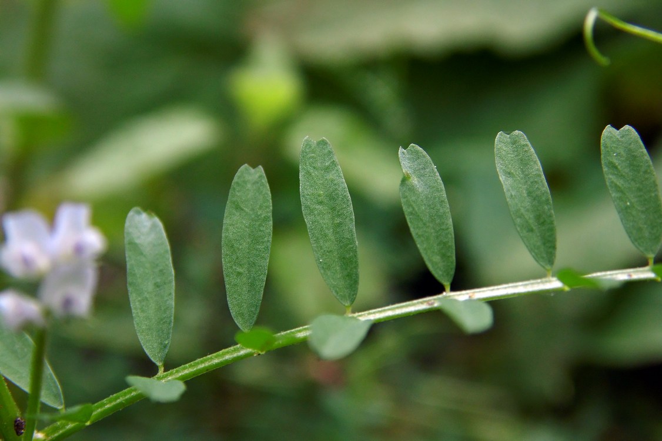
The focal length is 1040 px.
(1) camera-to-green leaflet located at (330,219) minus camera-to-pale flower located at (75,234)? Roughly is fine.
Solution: 2 centimetres.
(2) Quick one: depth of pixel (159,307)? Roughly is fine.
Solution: 8 centimetres.
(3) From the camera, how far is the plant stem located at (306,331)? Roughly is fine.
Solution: 8 centimetres.
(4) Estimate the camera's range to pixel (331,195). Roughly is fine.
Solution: 9 centimetres.
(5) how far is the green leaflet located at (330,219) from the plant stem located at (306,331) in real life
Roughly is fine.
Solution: 1 centimetre.
